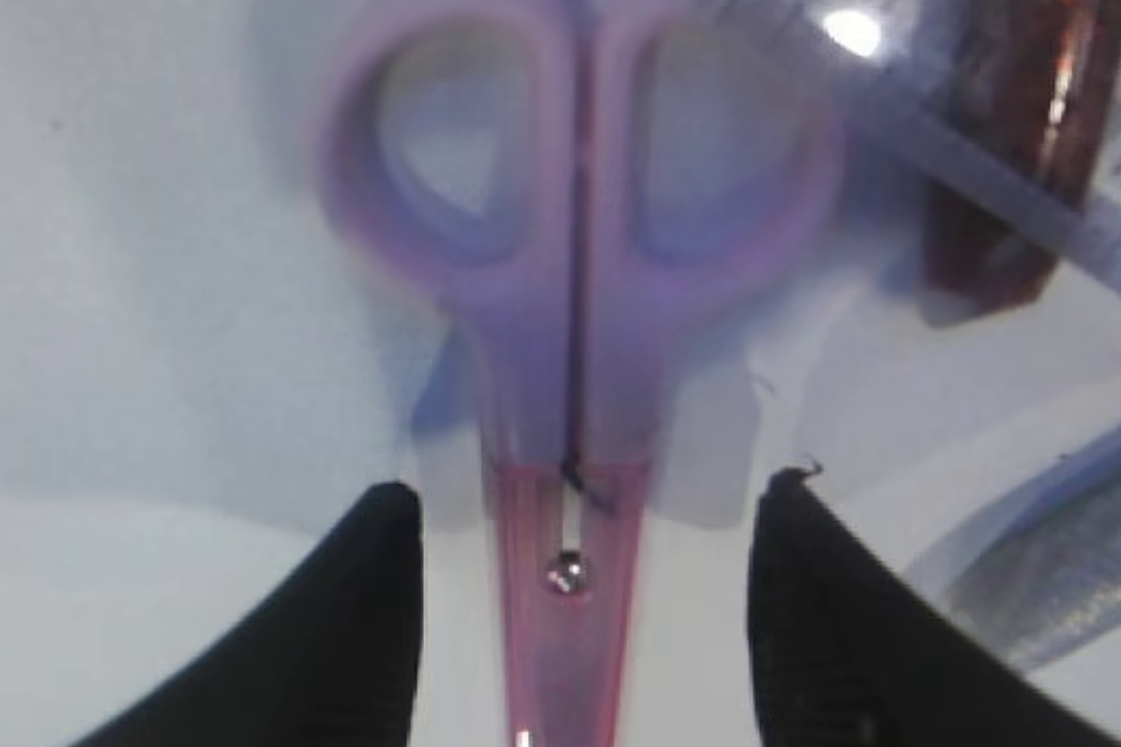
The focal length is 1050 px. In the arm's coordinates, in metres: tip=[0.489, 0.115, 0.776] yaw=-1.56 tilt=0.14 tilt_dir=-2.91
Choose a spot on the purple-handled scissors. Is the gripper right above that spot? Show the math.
Purple-handled scissors: at (574, 339)
Spot straight below the gripper: (588, 520)
Offset right in the image ≈ -0.003 m
Offset up in the image ≈ 0.025 m
Image right, in the arm's axes = (cos(yaw), sin(yaw)) = (cos(-1.56), sin(-1.56)) = (0.011, -1.000)
Image up, in the arm's axes = (-sin(yaw), cos(yaw)) = (1.000, 0.011)
Move = offset right × image right + offset up × image up = -0.003 × (0.011, -1.000) + 0.025 × (1.000, 0.011) = (0.025, 0.003) m
Target = tip + move = (0.489, 0.115) + (0.025, 0.003) = (0.514, 0.118) m
Length of the move = √(0.025² + 0.003²) = 0.025 m
Lined up (within 0.02 m)? 0.025 ≥ 0.02, so no
